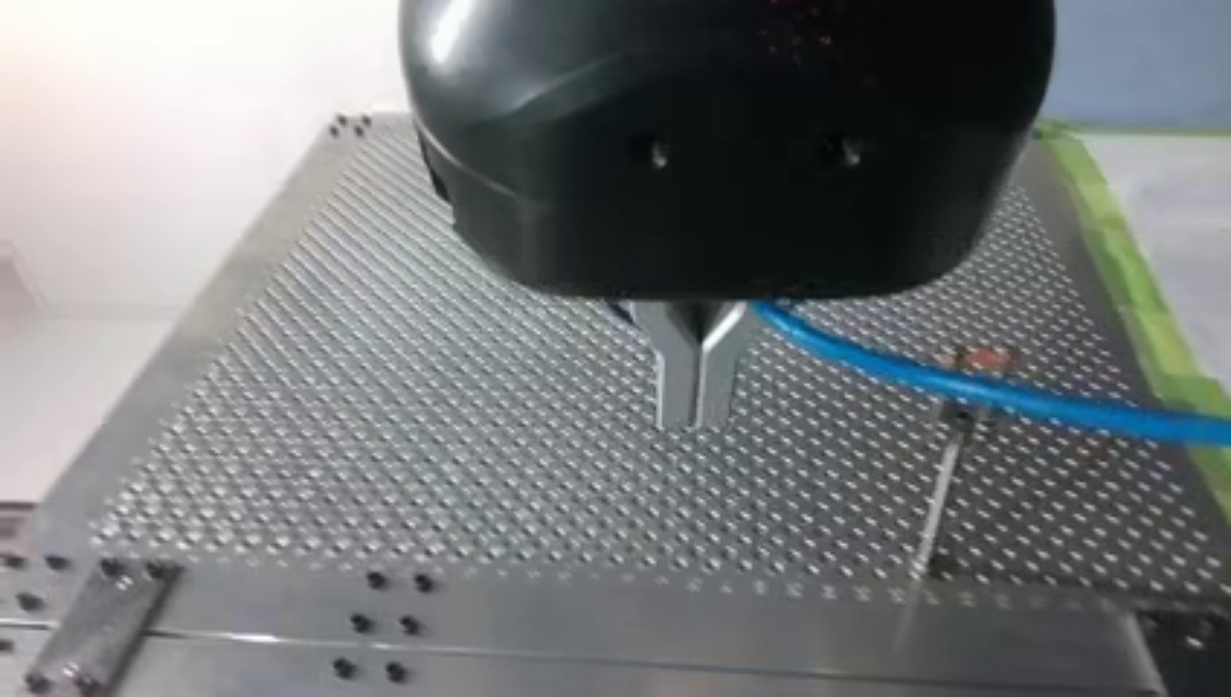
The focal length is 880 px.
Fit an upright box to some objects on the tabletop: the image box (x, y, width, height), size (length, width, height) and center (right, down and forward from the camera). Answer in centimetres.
1. metal rod: [912, 427, 61, 151]; [1.0, 0.9, 11.2]; [18.4, 9.0, 49.8] cm

